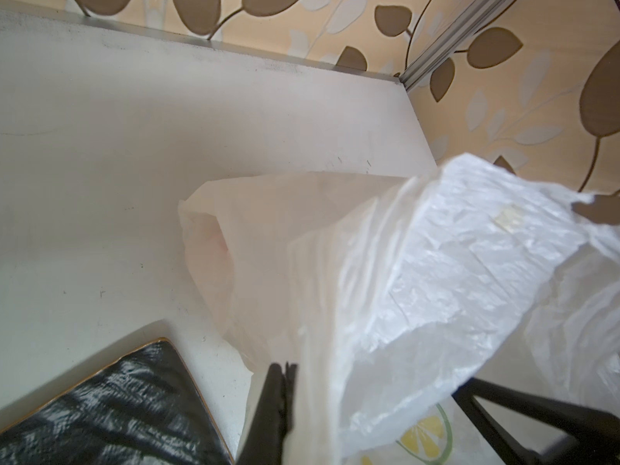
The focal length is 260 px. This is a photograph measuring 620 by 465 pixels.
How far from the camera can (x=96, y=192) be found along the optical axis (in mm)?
254

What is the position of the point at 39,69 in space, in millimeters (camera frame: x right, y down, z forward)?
(-294, -165, 255)

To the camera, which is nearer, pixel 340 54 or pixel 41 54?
pixel 41 54

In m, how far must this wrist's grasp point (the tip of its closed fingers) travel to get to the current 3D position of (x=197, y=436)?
0.21

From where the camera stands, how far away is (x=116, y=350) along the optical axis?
22.8 centimetres

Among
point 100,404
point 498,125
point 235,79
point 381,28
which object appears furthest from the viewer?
point 498,125

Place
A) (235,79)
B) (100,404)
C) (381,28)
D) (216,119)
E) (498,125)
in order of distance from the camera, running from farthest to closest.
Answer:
(498,125)
(381,28)
(235,79)
(216,119)
(100,404)

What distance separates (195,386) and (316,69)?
0.53 m

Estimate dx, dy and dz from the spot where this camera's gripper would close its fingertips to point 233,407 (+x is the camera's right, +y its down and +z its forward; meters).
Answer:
(-0.073, 0.122, 0.175)

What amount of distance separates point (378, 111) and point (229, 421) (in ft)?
1.90

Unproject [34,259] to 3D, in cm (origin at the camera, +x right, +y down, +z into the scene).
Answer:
(-25.0, 2.3, 21.3)

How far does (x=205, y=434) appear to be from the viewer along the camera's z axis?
9.31 inches

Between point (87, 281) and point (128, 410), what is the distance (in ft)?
0.38

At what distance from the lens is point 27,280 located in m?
0.21

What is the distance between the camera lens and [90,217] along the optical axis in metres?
0.24

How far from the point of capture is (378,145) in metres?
0.54

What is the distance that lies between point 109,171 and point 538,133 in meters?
0.73

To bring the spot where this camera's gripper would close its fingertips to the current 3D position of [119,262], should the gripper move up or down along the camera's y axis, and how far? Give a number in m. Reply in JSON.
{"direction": "up", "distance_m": 0.022}

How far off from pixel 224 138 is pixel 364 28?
1.194 feet

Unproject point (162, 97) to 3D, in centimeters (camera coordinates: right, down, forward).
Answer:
(-19.4, -16.5, 32.2)

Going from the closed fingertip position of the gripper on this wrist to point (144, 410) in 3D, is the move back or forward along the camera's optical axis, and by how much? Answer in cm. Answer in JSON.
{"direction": "forward", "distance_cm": 12.3}

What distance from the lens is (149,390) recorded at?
221 millimetres

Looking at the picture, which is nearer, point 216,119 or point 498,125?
point 216,119

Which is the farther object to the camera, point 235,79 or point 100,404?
point 235,79

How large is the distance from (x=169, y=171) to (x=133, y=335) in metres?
0.17

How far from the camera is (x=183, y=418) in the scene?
230 millimetres

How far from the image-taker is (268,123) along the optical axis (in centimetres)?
40.3
